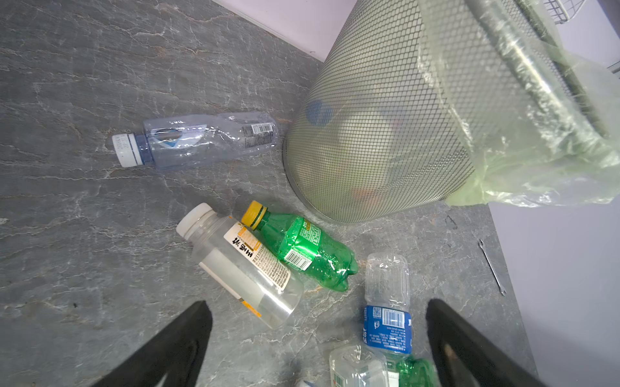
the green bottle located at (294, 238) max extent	15.0 cm
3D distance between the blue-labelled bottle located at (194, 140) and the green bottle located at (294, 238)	15.6 cm
